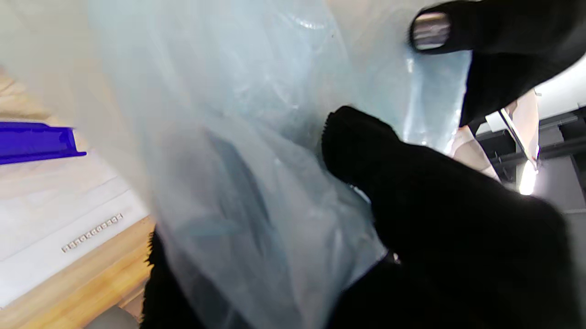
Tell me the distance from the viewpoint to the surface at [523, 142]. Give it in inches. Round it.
66 in
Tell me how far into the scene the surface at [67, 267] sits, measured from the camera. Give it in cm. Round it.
34 cm
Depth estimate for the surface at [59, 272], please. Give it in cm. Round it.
34 cm
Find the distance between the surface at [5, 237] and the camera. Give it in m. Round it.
0.31 m
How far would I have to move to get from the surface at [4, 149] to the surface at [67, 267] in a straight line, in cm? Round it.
26 cm
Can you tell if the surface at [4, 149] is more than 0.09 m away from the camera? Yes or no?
yes
